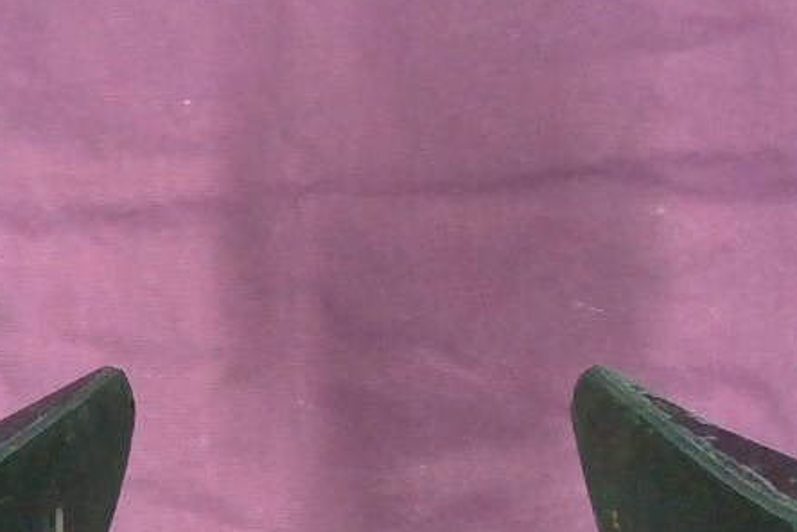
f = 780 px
how far ahead along the gripper direction is the cloth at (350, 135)
(in cm) about 13.9 cm
what's the side-to-side gap from the fingers to the cloth
(in cm) left: 0.1 cm
